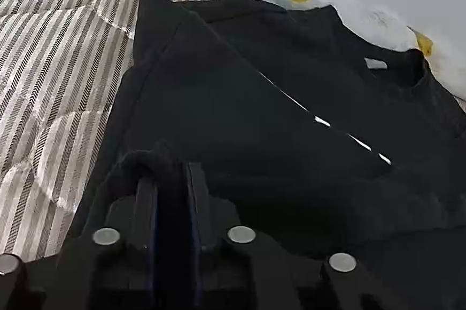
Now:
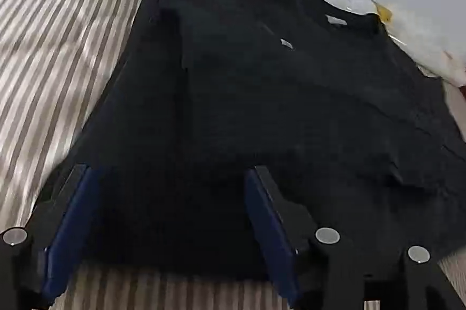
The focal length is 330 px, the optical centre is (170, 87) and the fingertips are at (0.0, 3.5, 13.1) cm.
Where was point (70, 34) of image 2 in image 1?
[22, 139]
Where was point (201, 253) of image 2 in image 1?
out of view
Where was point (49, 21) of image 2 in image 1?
out of view
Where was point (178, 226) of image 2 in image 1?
out of view
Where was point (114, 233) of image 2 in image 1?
out of view
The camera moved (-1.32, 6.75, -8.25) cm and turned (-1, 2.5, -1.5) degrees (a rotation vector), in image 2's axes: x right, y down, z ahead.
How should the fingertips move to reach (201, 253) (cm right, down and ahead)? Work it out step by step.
Match in image 1: out of view, so can't triangulate
Estimated depth ≈ 16.3 cm
Right of the camera ≈ 1.7 cm
Down from the camera ≈ 9.1 cm
Offset = (right, down, depth) - fingertips = (1.7, 9.1, 16.3) - (0.0, 3.5, 13.1) = (1.7, 5.6, 3.2) cm
Would closing now pinch that exact spot? no
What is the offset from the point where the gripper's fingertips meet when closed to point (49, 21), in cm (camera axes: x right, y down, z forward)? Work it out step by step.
Match in image 1: out of view, so can't triangulate
Estimated depth ≈ 25.1 cm
Right of the camera ≈ -9.9 cm
Down from the camera ≈ -5.4 cm
Offset = (right, down, depth) - fingertips = (-9.9, -5.4, 25.1) - (0.0, 3.5, 13.1) = (-9.9, -8.9, 12.0) cm
Would closing now pinch that exact spot? no
